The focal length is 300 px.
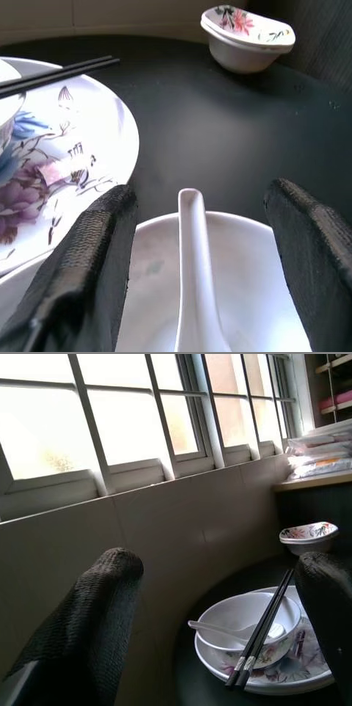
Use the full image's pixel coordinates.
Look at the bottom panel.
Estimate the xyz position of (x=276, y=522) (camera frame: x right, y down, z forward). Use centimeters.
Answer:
(28.8, -2.2, 83.8)

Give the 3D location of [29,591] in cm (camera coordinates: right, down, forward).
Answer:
(-18.0, 7.6, 38.2)

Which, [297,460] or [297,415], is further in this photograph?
[297,415]

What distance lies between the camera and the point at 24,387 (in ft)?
1.49

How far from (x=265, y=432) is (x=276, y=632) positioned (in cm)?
78.6

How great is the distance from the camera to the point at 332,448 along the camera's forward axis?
2.586 ft

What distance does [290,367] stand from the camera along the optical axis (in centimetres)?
106.1

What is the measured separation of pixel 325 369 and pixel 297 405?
163 millimetres

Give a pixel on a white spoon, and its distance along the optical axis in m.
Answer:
(221, 629), 0.373 m

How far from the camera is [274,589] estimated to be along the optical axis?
0.45 m

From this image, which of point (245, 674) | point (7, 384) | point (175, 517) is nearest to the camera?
point (245, 674)

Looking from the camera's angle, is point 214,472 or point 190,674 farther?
point 214,472

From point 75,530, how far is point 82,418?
20.1 cm

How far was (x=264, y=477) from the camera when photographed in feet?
2.66

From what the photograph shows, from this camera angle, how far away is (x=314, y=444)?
822 millimetres

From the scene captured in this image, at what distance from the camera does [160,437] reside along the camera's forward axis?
24.82 inches

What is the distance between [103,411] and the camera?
22.18 inches

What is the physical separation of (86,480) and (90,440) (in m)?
0.07
